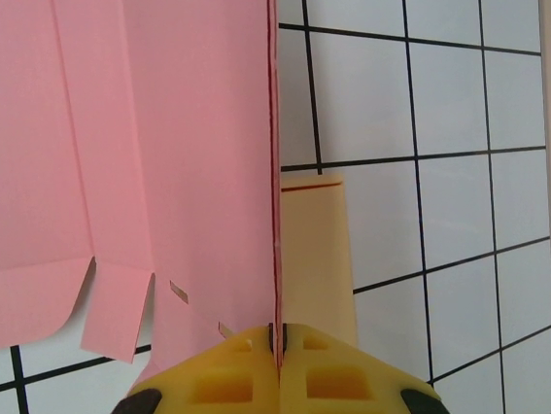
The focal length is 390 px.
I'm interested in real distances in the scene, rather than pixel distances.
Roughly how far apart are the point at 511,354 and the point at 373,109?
0.297 m

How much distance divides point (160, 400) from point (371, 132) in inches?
10.96

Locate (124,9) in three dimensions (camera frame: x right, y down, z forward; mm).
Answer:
(-65, -86, 165)

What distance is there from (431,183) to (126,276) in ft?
0.861

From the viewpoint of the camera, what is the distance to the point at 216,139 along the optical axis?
11.5 centimetres

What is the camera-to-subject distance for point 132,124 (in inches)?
7.17

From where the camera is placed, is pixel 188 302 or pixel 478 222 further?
pixel 478 222

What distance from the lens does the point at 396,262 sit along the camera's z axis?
12.57 inches

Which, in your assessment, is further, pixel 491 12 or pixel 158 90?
pixel 491 12

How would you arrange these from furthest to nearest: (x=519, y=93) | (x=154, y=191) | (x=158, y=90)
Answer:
(x=519, y=93) → (x=154, y=191) → (x=158, y=90)

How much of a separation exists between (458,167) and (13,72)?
0.342m

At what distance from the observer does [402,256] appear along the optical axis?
32.3 centimetres

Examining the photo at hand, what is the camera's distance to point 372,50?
12.02 inches

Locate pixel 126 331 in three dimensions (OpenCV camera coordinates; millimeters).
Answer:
(-76, 64, 194)

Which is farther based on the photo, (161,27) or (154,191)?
(154,191)

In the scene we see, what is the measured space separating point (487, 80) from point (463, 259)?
175mm

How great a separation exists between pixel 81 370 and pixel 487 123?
1.288ft

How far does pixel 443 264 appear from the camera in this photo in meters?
0.346

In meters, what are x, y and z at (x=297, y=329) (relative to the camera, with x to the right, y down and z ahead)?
(0.005, 0.028, 0.087)

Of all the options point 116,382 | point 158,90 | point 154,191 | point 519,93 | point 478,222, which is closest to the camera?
point 158,90

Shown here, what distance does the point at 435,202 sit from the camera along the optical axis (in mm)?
340

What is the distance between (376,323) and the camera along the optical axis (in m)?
0.311

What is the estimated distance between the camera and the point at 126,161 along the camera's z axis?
18.9cm
